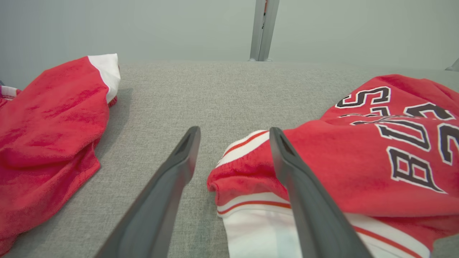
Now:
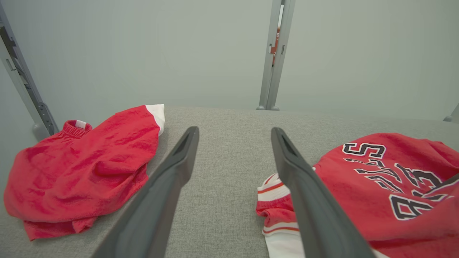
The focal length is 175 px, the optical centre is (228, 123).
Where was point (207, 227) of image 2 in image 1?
[187, 232]
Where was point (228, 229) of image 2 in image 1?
[220, 234]
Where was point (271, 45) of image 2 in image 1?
out of view
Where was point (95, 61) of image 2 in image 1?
[38, 9]
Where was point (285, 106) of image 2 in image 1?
[280, 59]
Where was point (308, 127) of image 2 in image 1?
[315, 80]
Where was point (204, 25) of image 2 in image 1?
out of view
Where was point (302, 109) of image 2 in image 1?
[299, 61]
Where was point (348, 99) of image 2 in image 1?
[350, 48]
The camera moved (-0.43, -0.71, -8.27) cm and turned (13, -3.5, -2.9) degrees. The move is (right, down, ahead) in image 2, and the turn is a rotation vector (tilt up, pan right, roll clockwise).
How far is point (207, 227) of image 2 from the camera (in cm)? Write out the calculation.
Match in image 1: (187, 232)
Lens distortion: small
With the camera's turn undone = (187, 232) rotated by (-13, 3.5, 2.9) degrees = (184, 292)
Disparity in y = 292 − 227 = 65 px
Pixels from centre = 292 − 123 = 169 px
Depth = (focal length × move down − pixels from centre × move ahead) ÷ disparity = (175 × (-0.71) − 169 × (-8.27)) ÷ 65 = (-124.25 − (-1397.63)) ÷ 65 = 1273.38 ÷ 65 = 19.6 cm
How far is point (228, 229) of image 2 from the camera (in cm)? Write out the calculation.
Match in image 1: (220, 234)
Lens distortion: small
With the camera's turn undone = (220, 234) rotated by (-13, 3.5, 2.9) degrees = (222, 300)
Disparity in y = 300 − 229 = 71 px
Pixels from centre = 300 − 123 = 177 px
Depth = (focal length × move down − pixels from centre × move ahead) ÷ disparity = (175 × (-0.71) − 177 × (-8.27)) ÷ 71 = (-124.25 − (-1463.79)) ÷ 71 = 1339.54 ÷ 71 = 18.9 cm
